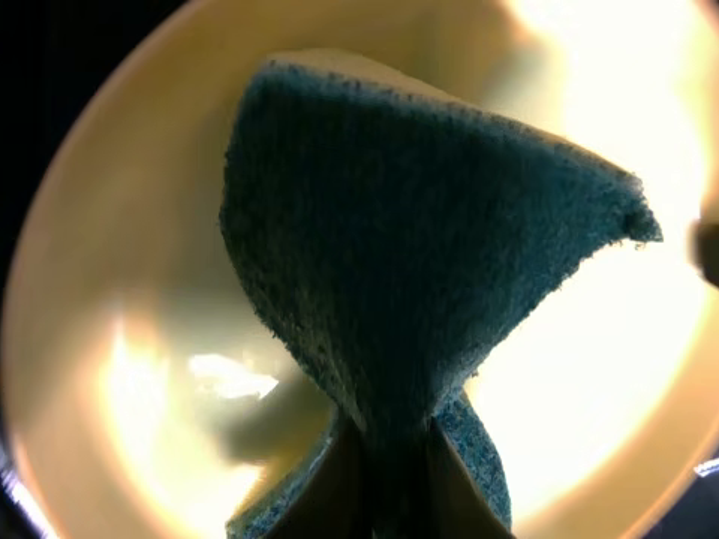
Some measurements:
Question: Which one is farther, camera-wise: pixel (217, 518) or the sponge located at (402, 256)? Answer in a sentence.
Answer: I think pixel (217, 518).

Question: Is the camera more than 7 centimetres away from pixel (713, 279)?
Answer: Yep.

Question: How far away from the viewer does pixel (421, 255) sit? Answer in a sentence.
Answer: That's 7.8 centimetres.

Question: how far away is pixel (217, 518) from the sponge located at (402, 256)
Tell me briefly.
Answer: Just about 9.0 centimetres.

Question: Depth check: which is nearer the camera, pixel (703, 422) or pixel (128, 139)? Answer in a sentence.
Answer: The closer one is pixel (128, 139).

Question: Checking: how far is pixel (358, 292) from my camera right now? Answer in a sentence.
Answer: Pixel (358, 292) sits about 8.0 centimetres away.

